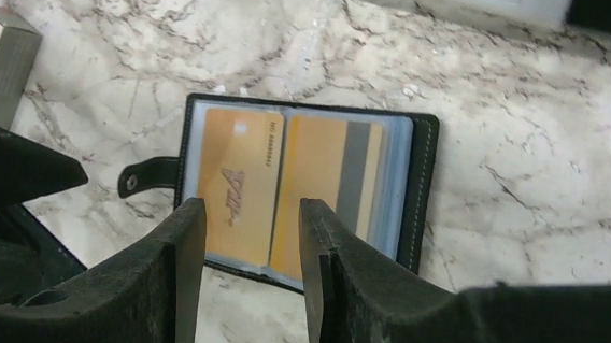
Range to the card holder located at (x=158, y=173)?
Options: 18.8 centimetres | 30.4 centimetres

30.4 centimetres

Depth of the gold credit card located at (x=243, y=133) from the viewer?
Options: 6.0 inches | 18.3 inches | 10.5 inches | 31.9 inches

10.5 inches

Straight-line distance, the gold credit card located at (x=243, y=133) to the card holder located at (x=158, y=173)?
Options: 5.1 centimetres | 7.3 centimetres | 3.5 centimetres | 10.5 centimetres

7.3 centimetres

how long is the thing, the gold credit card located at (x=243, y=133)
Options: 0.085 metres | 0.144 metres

0.085 metres

